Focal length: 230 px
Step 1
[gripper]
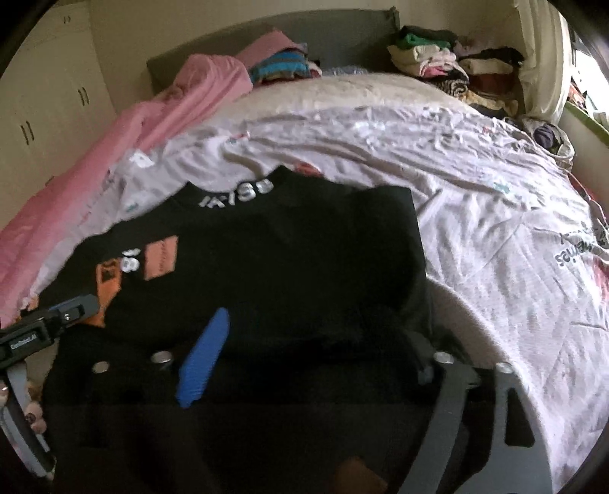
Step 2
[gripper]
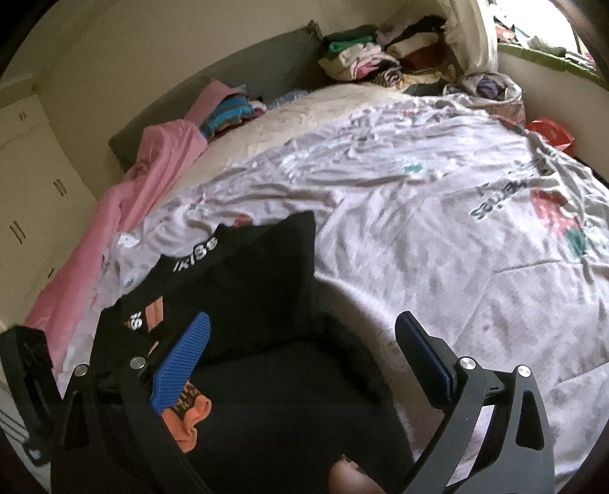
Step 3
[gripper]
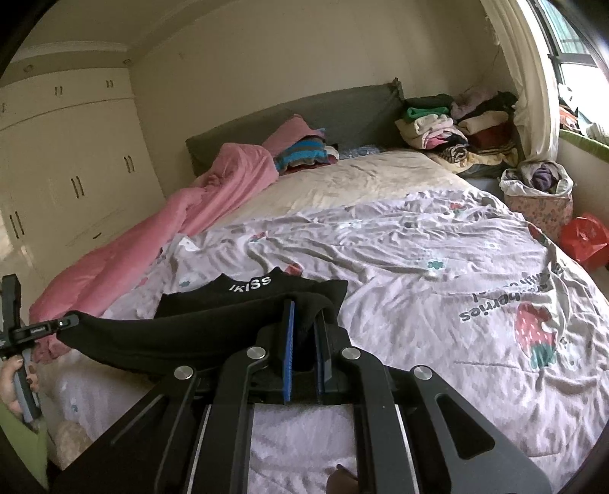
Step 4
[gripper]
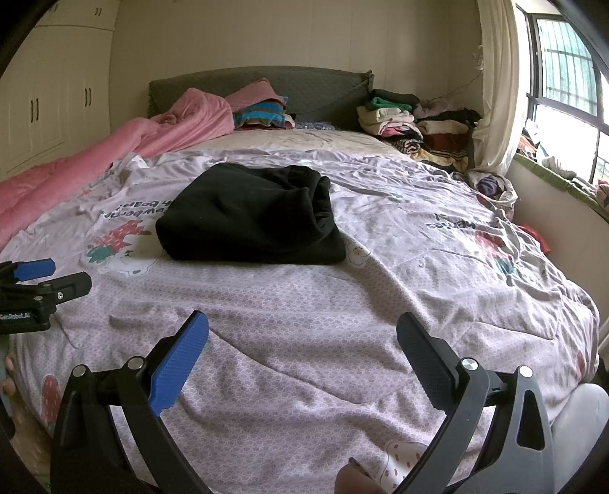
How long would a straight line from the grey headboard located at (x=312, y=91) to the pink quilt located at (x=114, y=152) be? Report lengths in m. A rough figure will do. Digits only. 1.69
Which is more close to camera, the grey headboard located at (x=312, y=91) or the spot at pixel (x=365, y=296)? spot at pixel (x=365, y=296)
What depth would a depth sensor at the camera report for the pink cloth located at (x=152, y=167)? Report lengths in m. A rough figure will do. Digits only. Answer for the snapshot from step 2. 0.91
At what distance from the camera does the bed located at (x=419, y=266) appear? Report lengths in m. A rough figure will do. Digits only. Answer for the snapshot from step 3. 0.39
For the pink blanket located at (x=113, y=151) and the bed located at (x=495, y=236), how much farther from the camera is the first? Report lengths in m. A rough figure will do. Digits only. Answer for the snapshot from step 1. 0.31
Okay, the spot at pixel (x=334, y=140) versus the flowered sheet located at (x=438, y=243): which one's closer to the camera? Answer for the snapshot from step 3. flowered sheet located at (x=438, y=243)
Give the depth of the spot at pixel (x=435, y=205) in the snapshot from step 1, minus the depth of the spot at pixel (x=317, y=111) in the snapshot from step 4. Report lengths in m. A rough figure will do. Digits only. -1.55
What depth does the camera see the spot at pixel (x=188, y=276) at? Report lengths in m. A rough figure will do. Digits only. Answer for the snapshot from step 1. 0.19
